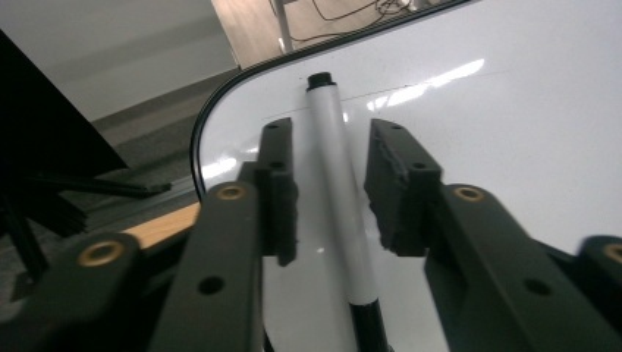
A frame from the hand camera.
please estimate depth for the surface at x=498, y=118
That's 124 mm.
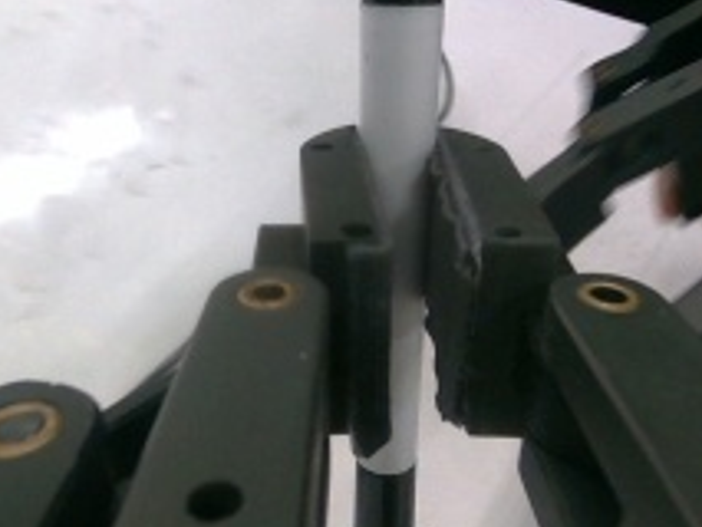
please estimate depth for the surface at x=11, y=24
That's 217 mm.
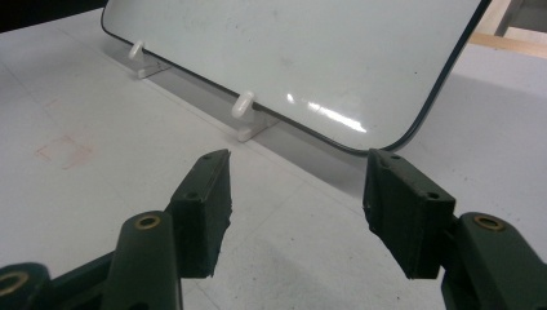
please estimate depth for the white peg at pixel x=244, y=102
That's 207 mm.
